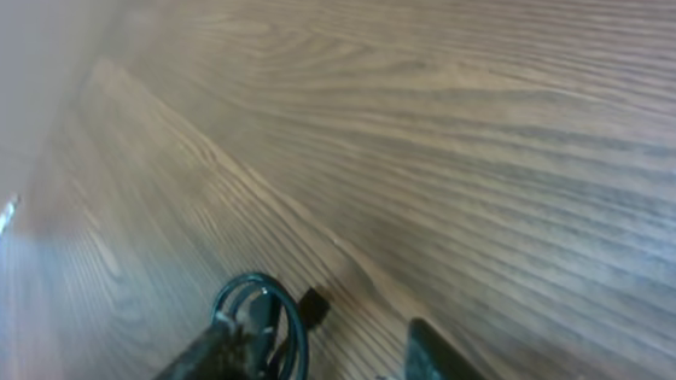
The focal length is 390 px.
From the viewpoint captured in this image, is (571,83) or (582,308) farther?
(571,83)

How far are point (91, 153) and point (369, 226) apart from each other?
494 millimetres

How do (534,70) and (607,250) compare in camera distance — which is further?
(534,70)

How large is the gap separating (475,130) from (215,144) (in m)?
0.236

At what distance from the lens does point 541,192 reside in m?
0.177

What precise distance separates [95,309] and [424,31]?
398 mm

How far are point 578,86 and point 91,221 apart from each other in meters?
0.509

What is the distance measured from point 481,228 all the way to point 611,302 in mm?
58

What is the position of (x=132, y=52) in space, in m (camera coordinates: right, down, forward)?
(-0.311, -0.208, 0.583)

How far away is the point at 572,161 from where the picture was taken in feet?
0.570

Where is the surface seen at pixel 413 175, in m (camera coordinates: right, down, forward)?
(0.042, -0.008, 0.220)

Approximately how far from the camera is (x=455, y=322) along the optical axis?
0.180 meters

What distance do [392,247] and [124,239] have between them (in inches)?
12.33

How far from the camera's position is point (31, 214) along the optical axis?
62.2 cm

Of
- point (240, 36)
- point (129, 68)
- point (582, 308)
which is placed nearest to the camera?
point (582, 308)

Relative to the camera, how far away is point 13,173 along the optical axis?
679 millimetres

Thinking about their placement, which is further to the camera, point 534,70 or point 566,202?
point 534,70

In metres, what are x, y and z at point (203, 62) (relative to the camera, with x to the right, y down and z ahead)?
(-0.148, -0.141, 0.427)

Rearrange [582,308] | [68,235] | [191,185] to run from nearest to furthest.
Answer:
[582,308], [191,185], [68,235]

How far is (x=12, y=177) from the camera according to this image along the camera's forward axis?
0.680 meters

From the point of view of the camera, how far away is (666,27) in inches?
6.67

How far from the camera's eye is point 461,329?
178mm

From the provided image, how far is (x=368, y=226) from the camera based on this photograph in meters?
0.226
